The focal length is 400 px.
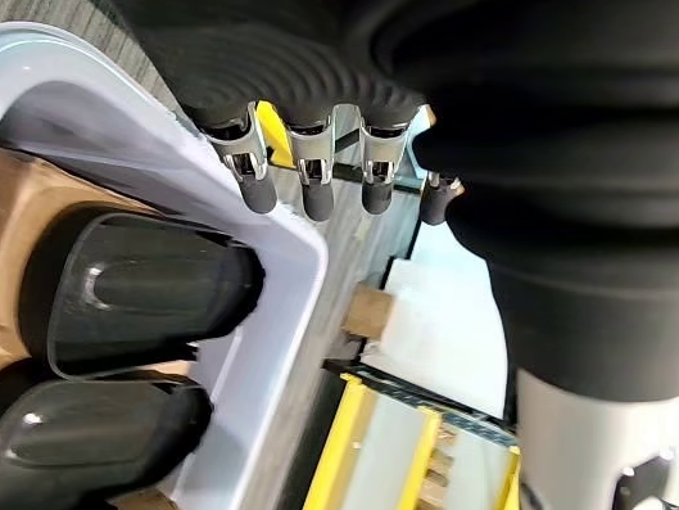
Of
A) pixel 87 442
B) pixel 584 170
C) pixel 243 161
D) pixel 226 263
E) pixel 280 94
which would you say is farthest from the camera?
pixel 226 263

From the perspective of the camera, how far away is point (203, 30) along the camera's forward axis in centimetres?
8.0

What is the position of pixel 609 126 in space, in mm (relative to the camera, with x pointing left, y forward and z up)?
(-33, 51, 16)

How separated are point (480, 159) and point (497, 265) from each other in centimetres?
1.7

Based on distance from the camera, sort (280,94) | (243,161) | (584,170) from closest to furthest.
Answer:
(584,170)
(280,94)
(243,161)

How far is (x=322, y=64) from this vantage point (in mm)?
88

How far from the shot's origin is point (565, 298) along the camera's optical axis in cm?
6.0

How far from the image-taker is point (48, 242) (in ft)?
0.807

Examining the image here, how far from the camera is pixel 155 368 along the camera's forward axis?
33.4 cm

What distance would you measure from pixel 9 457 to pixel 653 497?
30.7 cm

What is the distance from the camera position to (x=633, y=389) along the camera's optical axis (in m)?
0.062

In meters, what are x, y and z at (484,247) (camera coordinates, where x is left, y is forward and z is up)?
(-0.024, 0.068, 0.001)

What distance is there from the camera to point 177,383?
1.127ft

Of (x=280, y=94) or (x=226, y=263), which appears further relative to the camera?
(x=226, y=263)

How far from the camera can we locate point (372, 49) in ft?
0.233

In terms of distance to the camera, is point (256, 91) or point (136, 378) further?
point (136, 378)

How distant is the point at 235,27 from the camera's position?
7.9 cm

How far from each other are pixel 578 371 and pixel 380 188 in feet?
0.427

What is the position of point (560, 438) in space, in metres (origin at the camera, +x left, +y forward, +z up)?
(-0.039, 0.069, -0.033)

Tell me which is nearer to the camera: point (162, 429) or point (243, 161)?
point (243, 161)

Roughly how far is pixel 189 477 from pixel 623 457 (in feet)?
1.407

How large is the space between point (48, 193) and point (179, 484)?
1.004ft

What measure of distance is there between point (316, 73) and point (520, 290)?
0.203 feet
